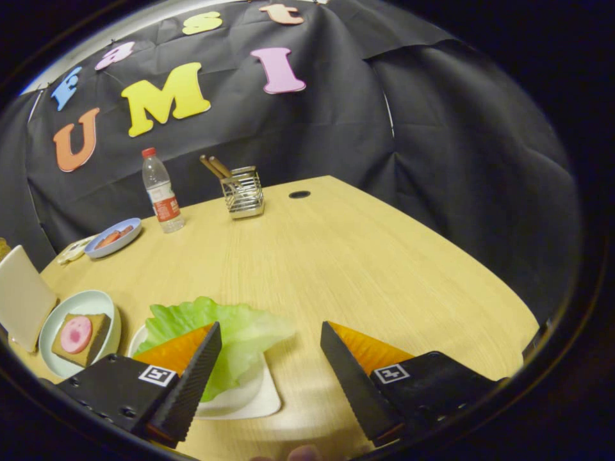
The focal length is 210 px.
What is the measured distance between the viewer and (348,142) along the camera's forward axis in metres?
0.768

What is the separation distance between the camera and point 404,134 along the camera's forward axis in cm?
68.3

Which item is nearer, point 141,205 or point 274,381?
point 274,381

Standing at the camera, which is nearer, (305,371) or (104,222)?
(305,371)

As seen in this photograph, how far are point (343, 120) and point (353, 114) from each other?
6.0 centimetres

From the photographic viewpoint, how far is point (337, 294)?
0.690 ft

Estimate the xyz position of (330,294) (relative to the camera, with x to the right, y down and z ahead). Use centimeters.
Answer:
(2.7, 7.8, 21.1)

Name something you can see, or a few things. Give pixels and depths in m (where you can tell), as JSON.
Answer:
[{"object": "greens", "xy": [229, 333]}, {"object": "toaster", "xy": [18, 298]}, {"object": "white tray", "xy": [258, 400]}, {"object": "wire holder", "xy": [243, 192]}, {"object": "bottle", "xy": [162, 192], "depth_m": 0.378}, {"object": "bread", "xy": [82, 336]}]

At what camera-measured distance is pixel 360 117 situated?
2.333 feet

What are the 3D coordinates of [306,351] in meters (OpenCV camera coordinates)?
(0.004, 0.118, 0.147)

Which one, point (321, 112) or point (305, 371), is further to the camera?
point (321, 112)

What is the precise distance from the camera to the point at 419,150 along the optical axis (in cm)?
65.4

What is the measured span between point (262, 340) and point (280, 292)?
0.085 m

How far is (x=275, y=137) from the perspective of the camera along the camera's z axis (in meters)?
0.716

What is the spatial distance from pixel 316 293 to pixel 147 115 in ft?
3.004

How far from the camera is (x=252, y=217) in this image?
0.437m

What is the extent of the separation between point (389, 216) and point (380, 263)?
0.473 ft

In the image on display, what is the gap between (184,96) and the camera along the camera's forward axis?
1.703ft
